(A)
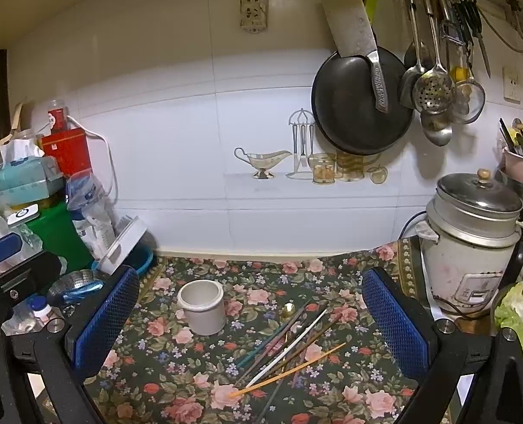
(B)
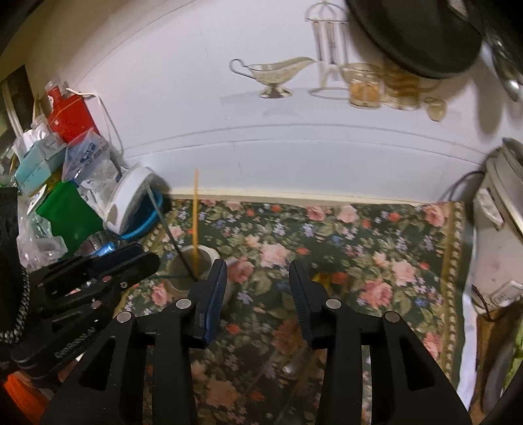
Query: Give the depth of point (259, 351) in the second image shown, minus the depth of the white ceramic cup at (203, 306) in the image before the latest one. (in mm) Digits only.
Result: -202
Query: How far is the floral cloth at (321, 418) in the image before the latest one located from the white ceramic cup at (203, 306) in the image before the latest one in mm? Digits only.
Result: 297
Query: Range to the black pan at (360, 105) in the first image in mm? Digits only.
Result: 470
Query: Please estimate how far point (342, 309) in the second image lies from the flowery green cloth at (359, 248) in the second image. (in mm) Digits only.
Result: 330
